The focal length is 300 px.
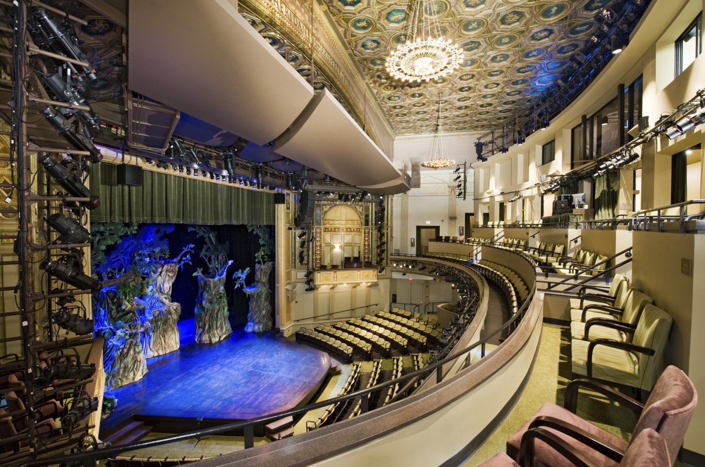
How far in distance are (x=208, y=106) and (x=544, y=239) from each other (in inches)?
402

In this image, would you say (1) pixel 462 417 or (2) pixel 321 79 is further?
(2) pixel 321 79

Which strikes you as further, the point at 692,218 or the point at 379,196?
the point at 379,196

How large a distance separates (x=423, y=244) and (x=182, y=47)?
1665 centimetres

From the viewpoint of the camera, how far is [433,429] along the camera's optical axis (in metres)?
1.87

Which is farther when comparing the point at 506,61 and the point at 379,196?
the point at 379,196

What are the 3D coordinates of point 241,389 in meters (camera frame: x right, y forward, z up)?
(-3.02, 8.25, -4.27)

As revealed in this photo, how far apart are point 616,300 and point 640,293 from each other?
2.84ft

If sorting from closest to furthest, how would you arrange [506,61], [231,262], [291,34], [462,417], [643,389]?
[462,417] → [643,389] → [291,34] → [506,61] → [231,262]

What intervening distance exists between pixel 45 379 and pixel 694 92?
10.5m

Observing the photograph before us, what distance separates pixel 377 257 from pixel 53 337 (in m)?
13.7

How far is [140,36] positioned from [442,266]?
1271cm

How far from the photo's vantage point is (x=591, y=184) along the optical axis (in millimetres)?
9640

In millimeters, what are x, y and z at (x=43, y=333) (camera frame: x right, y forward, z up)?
(-5209, 5117, -1681)

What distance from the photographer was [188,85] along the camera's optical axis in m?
4.35

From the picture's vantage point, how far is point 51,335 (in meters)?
4.95

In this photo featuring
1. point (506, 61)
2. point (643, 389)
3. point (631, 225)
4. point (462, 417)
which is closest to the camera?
point (462, 417)

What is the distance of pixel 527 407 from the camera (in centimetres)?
273

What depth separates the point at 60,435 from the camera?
369 cm

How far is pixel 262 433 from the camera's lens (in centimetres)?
704

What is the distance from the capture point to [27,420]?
3.75 metres

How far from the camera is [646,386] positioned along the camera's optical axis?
2.40 metres

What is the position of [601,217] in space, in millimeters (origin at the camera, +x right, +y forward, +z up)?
(7420, 8826, 465)
